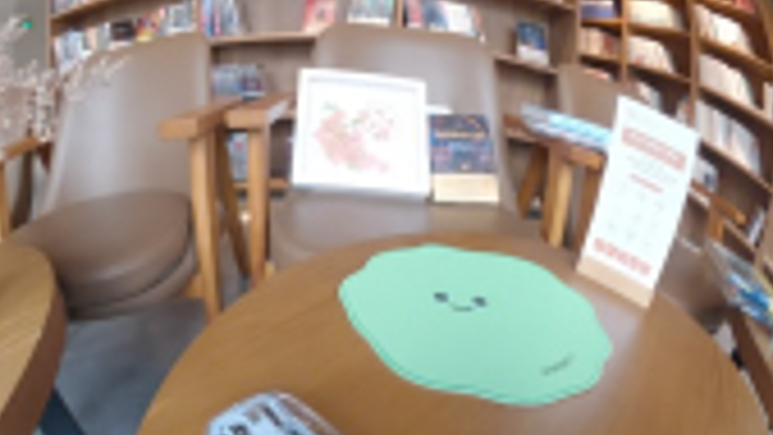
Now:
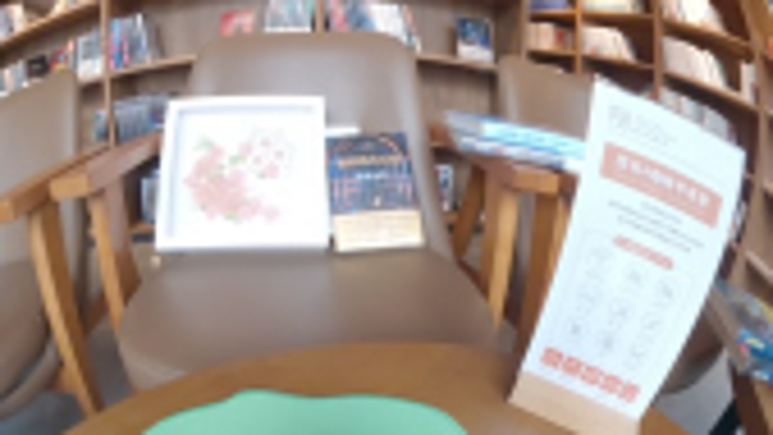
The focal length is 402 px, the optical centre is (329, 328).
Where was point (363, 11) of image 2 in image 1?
[437, 9]
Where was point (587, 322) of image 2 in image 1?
[618, 223]
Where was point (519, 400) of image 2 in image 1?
[582, 270]
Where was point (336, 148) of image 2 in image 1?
[434, 123]
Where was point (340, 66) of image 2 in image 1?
[436, 59]
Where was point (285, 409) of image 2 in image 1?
[454, 255]
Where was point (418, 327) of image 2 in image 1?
hidden
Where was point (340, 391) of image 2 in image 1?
[482, 251]
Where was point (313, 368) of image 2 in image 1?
[462, 240]
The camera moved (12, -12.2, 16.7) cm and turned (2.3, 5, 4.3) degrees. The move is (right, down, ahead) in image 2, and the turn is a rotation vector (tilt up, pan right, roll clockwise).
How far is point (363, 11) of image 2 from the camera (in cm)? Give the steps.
In image 1: (437, 9)
Lens distortion: too large to triangulate
Estimated depth ≈ 119.0 cm
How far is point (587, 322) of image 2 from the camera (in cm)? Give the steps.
In image 1: (618, 223)
Lens distortion: too large to triangulate
Estimated depth ≈ 21.8 cm
